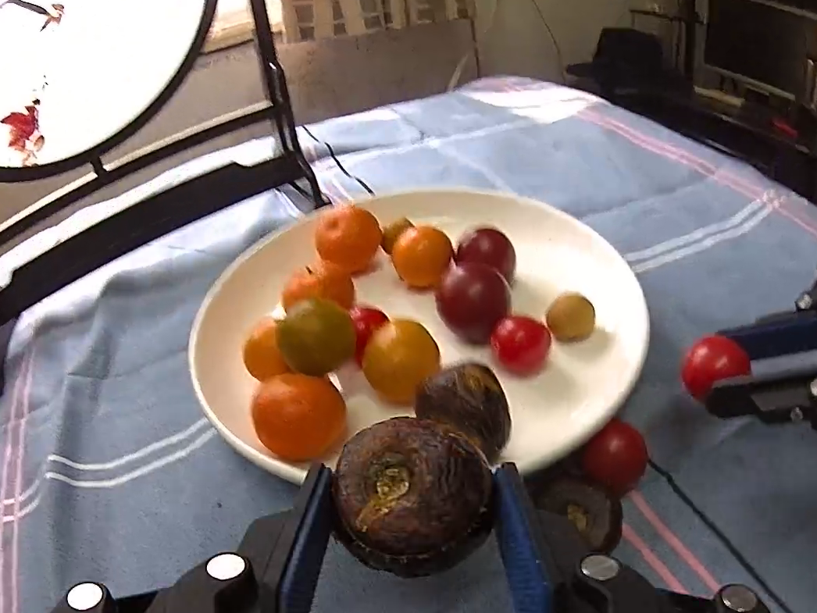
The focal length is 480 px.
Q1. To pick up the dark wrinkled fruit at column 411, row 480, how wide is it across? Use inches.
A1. Approx. 1.4 inches

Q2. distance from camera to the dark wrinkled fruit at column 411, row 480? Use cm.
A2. Approx. 10.7 centimeters

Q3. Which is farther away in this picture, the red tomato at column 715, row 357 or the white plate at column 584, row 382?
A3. The white plate

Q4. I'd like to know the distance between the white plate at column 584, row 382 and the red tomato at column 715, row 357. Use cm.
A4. Approx. 7.8 centimeters

